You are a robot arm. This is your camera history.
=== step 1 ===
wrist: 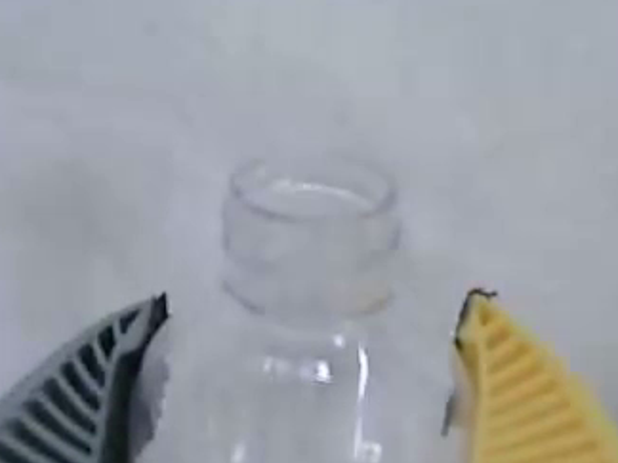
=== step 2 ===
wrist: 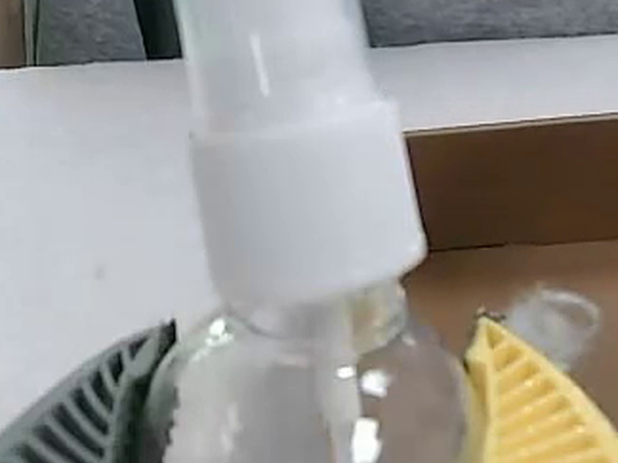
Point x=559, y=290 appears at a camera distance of 29.8cm.
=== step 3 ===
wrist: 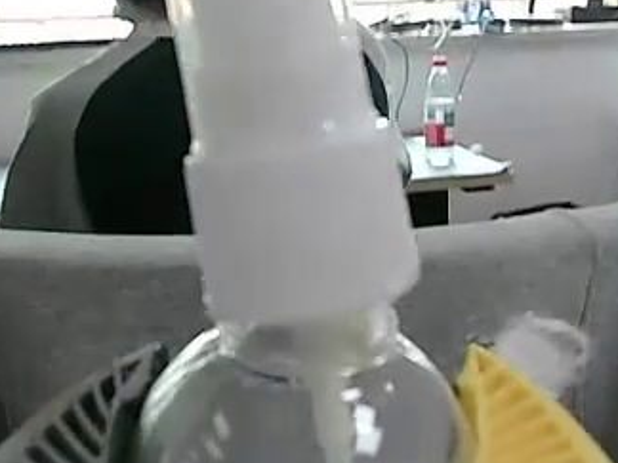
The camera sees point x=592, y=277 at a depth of 49.6cm.
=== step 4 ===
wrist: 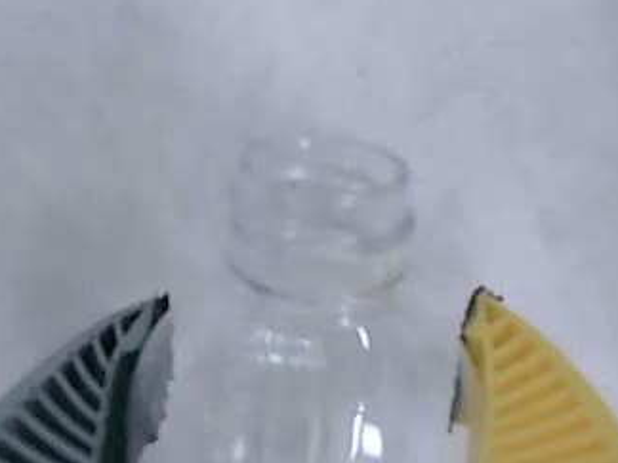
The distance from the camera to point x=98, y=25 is 16.4cm.
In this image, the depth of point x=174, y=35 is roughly 16.2cm.
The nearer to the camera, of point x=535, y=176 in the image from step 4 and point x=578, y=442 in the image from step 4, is point x=578, y=442 in the image from step 4.
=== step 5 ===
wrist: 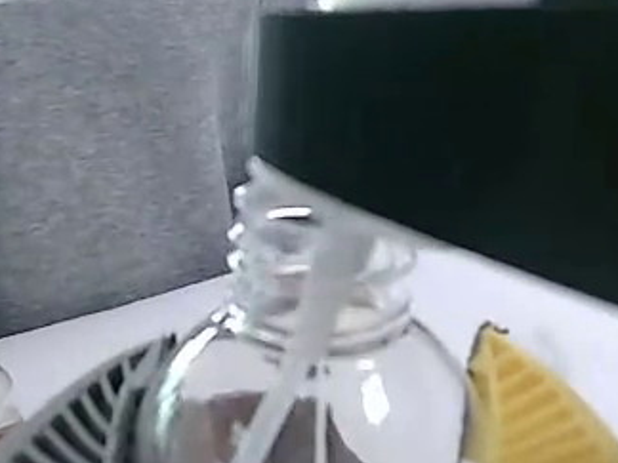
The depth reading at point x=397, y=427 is 10.3cm.
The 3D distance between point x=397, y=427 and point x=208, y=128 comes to 46.9cm.
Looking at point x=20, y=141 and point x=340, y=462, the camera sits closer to point x=340, y=462.
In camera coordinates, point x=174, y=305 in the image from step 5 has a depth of 53.9cm.
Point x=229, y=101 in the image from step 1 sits 13.6cm from the camera.
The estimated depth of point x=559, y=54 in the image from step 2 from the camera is 43.7cm.
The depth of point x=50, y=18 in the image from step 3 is 186.1cm.
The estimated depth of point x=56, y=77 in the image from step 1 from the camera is 13.4cm.
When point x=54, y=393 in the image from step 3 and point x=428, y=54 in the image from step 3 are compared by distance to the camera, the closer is point x=54, y=393 in the image from step 3.
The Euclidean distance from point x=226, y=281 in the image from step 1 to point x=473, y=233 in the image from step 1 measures 4.1cm.
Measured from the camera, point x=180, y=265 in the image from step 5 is 56.1cm away.
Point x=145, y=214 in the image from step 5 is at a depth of 54.4cm.
